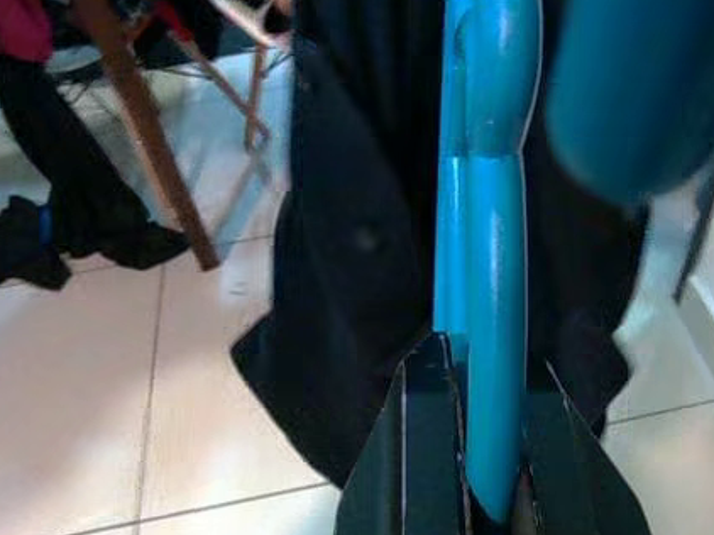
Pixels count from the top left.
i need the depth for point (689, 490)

85.3 cm

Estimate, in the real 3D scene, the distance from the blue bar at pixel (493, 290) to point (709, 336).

104.2 cm

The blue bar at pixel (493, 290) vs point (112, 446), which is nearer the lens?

the blue bar at pixel (493, 290)

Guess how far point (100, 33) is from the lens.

102.6 cm

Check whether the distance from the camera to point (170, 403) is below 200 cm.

yes

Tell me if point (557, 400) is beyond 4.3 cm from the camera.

yes

